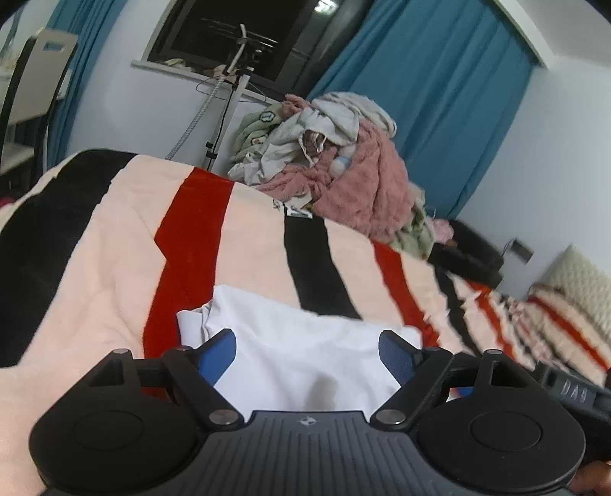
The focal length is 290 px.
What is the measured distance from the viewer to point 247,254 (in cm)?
37.6

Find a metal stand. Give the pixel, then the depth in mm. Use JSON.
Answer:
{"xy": [229, 92], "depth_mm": 1118}

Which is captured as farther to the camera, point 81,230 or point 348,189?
point 348,189

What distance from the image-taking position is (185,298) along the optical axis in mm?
249

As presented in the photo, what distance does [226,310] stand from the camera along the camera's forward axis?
0.217 m

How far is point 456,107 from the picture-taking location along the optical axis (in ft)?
5.041

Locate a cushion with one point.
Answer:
(581,282)

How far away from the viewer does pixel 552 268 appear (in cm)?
125.2

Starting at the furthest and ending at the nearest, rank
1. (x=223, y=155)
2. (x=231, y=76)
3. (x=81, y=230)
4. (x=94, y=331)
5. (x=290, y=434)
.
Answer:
(x=223, y=155) → (x=231, y=76) → (x=81, y=230) → (x=94, y=331) → (x=290, y=434)

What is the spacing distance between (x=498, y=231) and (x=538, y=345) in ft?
3.938

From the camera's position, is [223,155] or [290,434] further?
[223,155]

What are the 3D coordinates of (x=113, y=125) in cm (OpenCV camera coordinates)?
(-109.8, -79.2, 117.7)

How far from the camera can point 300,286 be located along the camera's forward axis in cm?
38.1

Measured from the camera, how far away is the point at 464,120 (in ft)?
5.304

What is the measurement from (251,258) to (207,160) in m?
1.048

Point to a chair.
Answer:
(34,95)

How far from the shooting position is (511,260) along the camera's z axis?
1.572 metres

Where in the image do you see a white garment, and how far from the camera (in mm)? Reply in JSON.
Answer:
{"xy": [302, 343], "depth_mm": 234}

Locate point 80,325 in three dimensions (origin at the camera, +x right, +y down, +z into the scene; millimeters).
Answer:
(-175, 45, 163)

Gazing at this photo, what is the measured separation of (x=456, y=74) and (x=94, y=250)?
6.778 feet

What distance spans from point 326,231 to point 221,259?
0.883 ft
